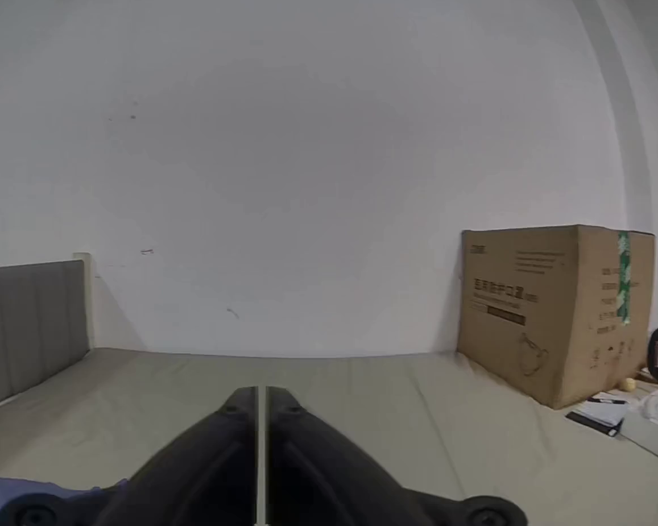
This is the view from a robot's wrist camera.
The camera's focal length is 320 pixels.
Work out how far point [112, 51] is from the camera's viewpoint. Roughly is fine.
97 centimetres

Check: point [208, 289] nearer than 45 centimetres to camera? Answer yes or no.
no

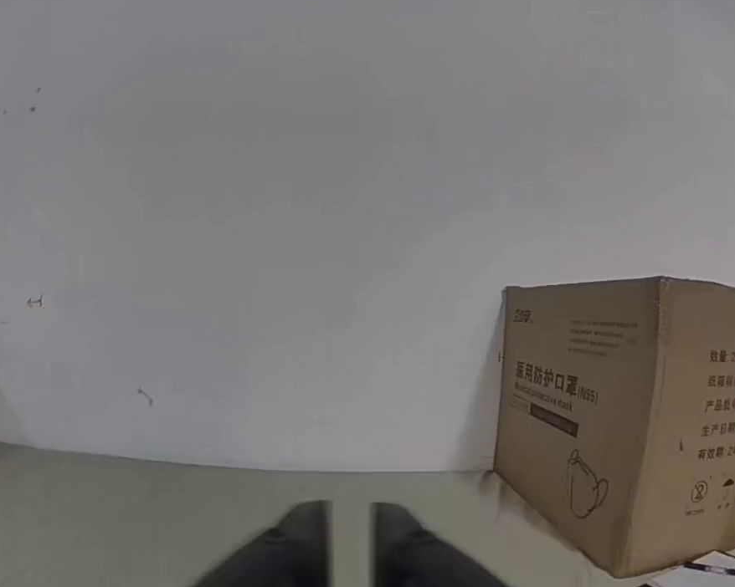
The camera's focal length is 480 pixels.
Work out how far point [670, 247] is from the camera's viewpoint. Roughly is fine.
133 centimetres

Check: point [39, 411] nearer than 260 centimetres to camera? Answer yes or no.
yes

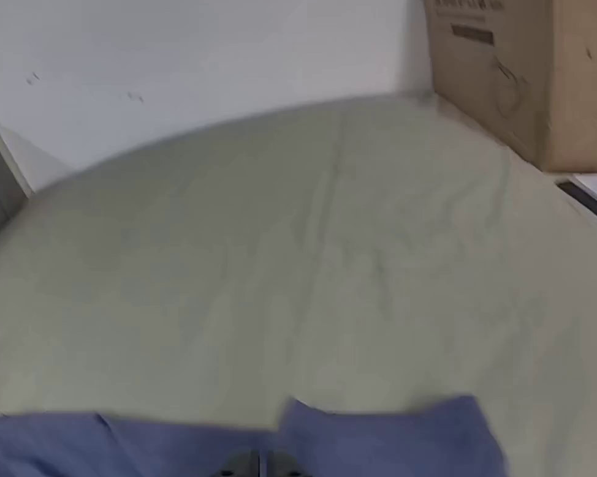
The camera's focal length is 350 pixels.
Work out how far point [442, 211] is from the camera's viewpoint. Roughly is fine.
47 centimetres

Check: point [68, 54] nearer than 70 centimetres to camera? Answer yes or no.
no

